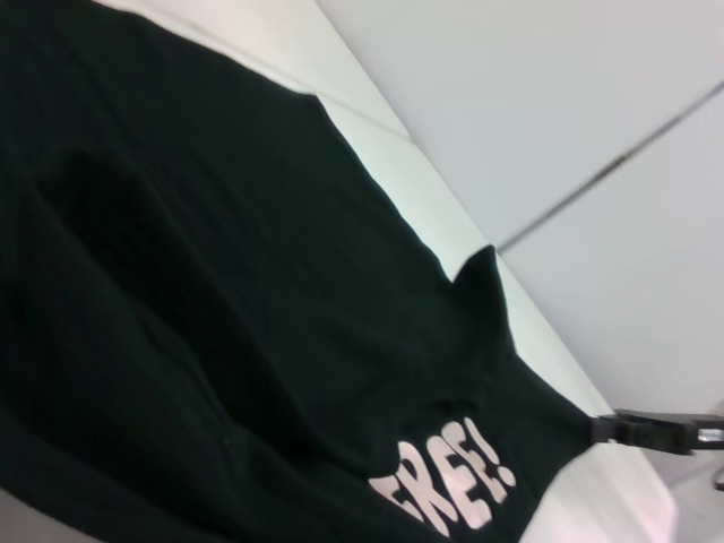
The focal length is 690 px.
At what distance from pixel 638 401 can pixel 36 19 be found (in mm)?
780

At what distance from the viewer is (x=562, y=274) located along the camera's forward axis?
90.5cm

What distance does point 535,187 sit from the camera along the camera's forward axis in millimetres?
921

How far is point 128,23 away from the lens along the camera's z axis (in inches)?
16.94

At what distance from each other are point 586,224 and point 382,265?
0.478m

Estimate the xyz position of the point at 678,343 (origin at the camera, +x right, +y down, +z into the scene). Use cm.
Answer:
(39.5, 8.3, 84.8)

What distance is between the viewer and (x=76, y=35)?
0.380m

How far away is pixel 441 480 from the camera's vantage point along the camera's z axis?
1.272 feet

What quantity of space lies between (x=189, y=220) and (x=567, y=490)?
0.365 metres

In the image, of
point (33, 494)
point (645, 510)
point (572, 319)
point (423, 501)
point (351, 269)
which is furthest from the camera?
point (572, 319)

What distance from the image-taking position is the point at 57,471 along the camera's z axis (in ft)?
0.691

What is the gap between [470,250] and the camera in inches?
32.28

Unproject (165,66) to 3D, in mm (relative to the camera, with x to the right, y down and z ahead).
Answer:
(-118, -131, 435)

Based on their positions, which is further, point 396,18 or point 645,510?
point 396,18

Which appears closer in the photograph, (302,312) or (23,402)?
(23,402)

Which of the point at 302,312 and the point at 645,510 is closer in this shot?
the point at 302,312

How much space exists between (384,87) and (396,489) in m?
0.770

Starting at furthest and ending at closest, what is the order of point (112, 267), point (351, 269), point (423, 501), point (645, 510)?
point (645, 510) > point (351, 269) > point (423, 501) > point (112, 267)

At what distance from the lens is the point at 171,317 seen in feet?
0.959

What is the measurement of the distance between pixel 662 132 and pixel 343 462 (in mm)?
716

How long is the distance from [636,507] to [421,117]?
584 millimetres

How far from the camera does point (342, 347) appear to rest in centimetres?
39.3

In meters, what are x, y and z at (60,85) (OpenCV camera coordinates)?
(-0.145, -0.094, 0.344)
